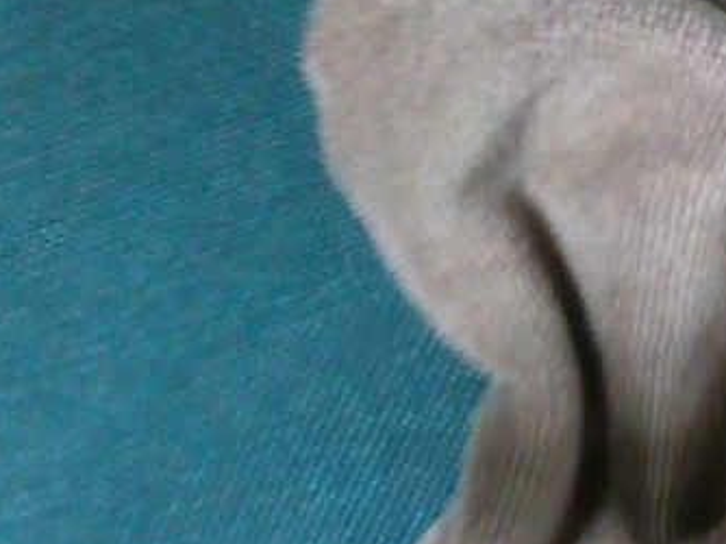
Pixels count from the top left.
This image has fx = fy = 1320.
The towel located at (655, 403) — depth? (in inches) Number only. 7.5
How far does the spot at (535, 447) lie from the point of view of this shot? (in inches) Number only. 7.6
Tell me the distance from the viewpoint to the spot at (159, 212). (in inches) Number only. 9.4
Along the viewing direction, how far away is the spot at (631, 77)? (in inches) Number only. 6.6
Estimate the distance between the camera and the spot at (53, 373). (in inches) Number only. 9.9
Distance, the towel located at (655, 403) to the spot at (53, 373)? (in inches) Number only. 4.6
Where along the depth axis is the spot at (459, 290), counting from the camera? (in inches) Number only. 7.2
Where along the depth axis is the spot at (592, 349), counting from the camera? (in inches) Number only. 7.4
